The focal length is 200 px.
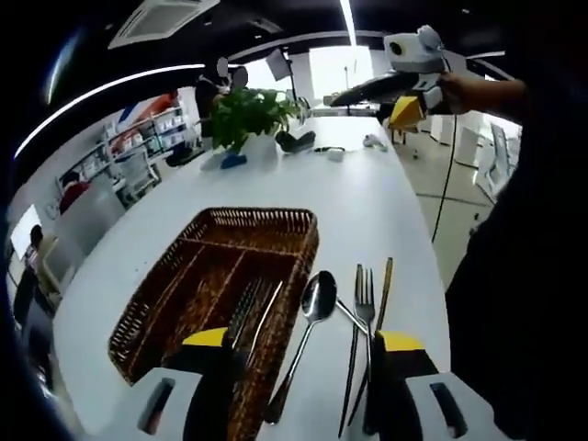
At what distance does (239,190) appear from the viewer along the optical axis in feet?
1.725

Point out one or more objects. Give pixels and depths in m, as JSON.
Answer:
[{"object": "dark-handled knife", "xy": [386, 290], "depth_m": 0.238}, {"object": "basket", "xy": [280, 221], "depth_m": 0.342}, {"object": "fork", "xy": [365, 303], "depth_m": 0.230}, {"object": "table", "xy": [368, 202], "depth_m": 0.400}, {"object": "spoon", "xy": [312, 307], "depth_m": 0.228}]

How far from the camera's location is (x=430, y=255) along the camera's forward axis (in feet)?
0.884

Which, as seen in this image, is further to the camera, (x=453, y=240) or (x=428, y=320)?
(x=453, y=240)

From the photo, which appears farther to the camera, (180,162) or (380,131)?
(180,162)

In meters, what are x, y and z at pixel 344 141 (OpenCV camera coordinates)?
(0.186, -0.446, 0.803)

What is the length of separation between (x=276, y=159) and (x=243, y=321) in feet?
2.043

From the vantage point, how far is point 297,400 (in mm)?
151

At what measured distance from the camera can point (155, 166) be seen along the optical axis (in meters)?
1.958

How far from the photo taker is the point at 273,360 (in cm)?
16.7

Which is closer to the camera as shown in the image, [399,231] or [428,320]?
[428,320]

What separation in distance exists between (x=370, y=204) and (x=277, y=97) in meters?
0.494

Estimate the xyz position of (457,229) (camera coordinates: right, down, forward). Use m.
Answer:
(1.239, -0.068, 1.218)

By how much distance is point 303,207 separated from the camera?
0.415 m

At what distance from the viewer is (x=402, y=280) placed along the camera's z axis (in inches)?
9.73

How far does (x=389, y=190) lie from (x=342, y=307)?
1.071 ft

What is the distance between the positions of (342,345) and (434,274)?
175mm

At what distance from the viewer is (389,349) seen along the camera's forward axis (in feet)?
0.272
